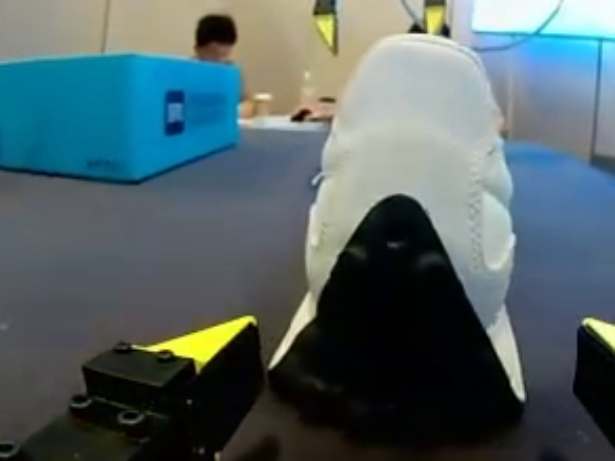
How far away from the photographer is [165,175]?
0.520 meters

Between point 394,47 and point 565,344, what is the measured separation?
0.153 meters

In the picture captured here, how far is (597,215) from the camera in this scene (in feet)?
1.216

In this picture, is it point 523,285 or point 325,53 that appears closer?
point 523,285

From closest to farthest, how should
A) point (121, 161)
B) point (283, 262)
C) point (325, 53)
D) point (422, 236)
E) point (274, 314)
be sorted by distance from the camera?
point (422, 236), point (274, 314), point (283, 262), point (121, 161), point (325, 53)

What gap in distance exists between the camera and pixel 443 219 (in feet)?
0.392

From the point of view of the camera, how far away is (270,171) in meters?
0.567

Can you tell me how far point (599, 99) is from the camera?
179.1 centimetres

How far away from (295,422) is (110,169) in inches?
16.43

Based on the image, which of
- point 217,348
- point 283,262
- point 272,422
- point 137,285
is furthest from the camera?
point 283,262

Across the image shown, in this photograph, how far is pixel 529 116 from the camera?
1.986 metres

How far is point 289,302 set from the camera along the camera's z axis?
0.764 feet

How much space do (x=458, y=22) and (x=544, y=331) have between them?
2329 millimetres

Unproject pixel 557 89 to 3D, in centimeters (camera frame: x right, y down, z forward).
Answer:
(123.1, -69.2, 188.7)

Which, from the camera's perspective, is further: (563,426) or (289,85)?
(289,85)

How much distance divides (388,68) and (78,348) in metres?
0.171

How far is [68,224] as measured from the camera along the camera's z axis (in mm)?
334

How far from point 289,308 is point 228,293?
0.037 meters

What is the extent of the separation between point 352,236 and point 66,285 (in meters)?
0.192

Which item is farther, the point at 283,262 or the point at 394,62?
the point at 283,262

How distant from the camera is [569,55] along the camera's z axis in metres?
1.802

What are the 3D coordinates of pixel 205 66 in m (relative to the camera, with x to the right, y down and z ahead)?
(-0.160, -0.233, 0.619)

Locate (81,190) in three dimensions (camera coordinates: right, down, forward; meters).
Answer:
(-0.248, -0.032, 0.439)
